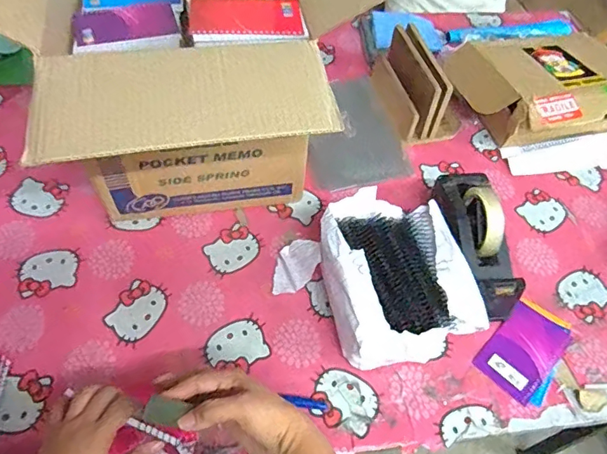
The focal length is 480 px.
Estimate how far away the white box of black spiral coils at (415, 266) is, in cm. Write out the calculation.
Edges: (374, 185), (421, 362)
Actual size ≈ 24.5 cm
Apparent size = √((421 − 374)² + (362 − 185)²) = 183 px
Depth = focal length × actual size ÷ apparent size = 480 × 24.5 ÷ 183 = 64.3 cm
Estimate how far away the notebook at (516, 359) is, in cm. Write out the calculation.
Edges: (556, 317), (500, 388)
Actual size ≈ 12.4 cm
Apparent size = √((556 − 500)² + (388 − 317)²) = 90 px
Depth = focal length × actual size ÷ apparent size = 480 × 12.4 ÷ 90 = 66.1 cm
